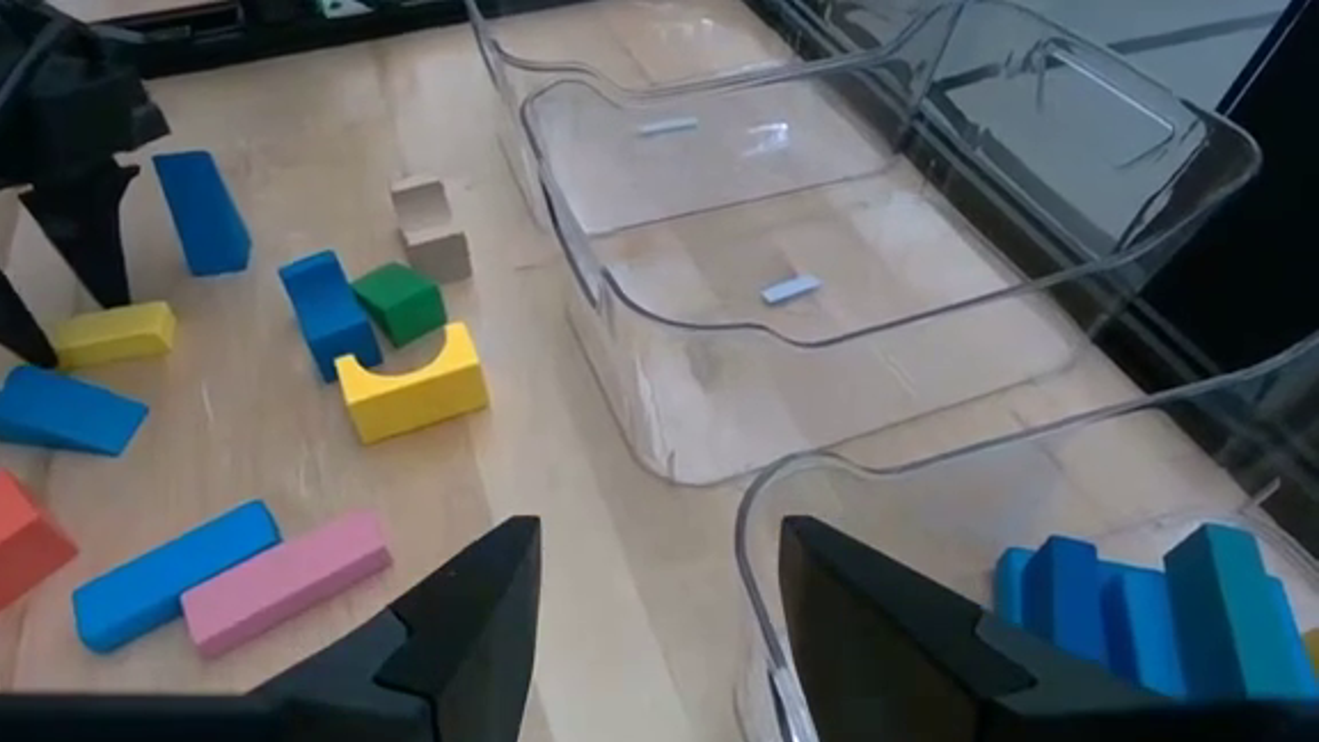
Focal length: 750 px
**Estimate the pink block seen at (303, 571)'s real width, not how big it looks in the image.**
2.6 centimeters.

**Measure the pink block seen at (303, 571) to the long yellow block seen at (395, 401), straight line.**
8.1 centimeters.

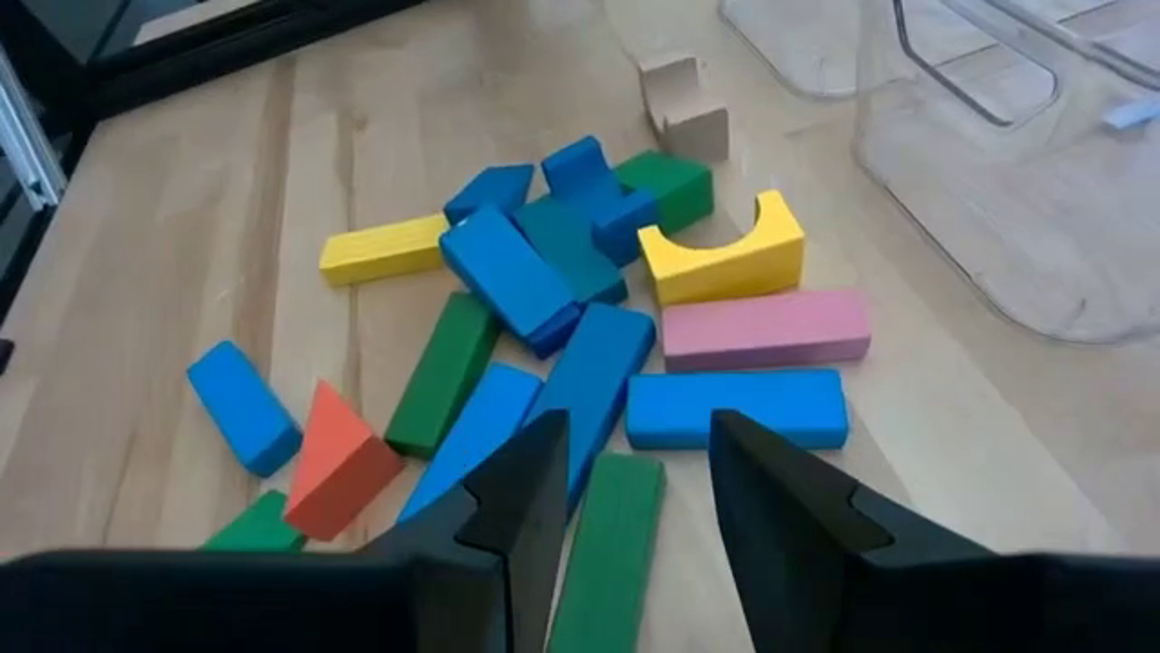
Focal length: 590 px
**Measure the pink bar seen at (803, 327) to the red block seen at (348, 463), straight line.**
17.6 centimeters.

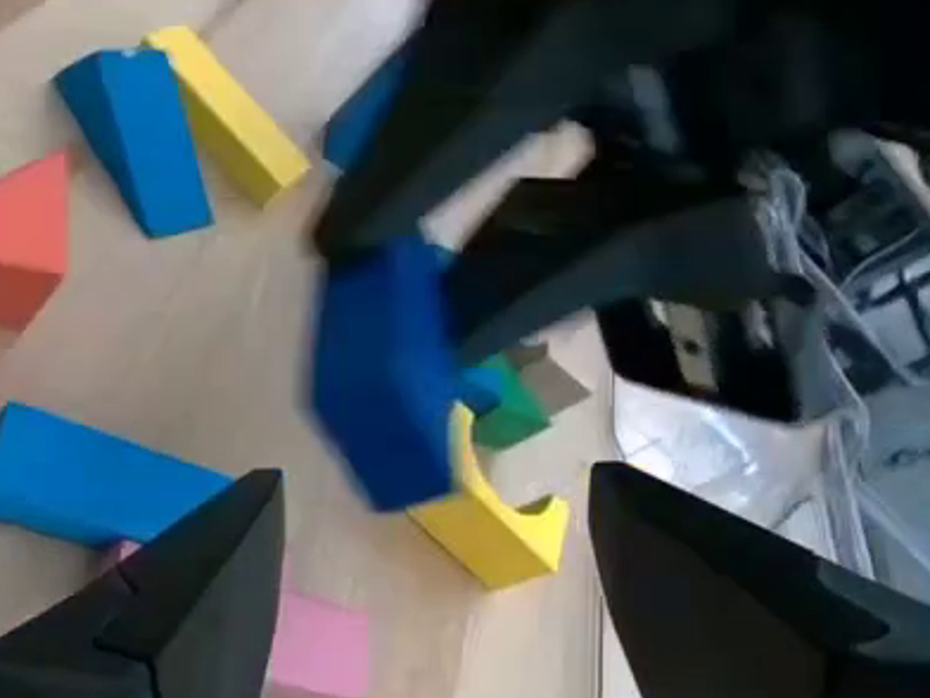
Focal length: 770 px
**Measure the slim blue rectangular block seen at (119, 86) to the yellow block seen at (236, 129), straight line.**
4.8 centimeters.

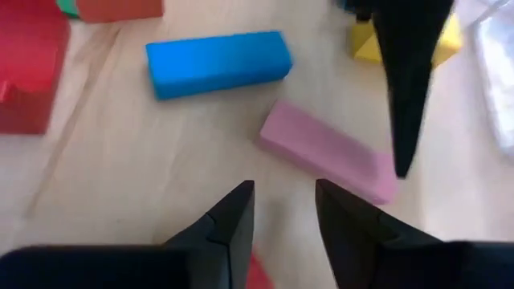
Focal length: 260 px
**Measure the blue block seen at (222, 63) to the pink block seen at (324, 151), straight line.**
6.9 centimeters.

